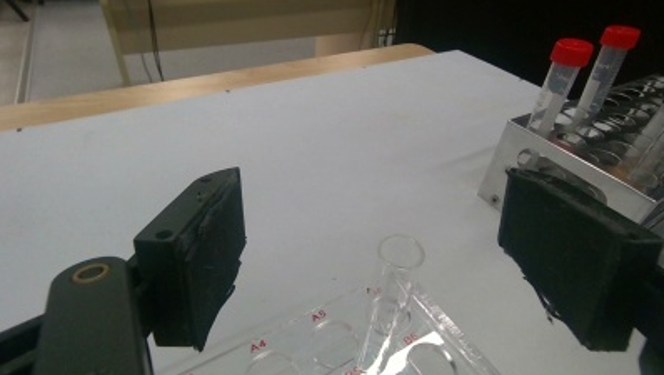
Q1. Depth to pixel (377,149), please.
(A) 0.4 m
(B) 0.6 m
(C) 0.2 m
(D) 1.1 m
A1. (A)

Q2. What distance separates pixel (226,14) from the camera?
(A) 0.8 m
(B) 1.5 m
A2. (B)

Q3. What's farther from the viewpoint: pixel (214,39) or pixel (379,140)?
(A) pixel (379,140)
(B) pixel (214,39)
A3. (B)

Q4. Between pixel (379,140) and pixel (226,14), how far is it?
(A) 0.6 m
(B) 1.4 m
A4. (B)

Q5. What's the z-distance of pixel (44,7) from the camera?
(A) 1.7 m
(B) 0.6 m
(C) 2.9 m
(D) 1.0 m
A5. (C)

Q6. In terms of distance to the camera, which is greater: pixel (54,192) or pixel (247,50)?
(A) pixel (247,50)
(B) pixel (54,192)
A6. (A)

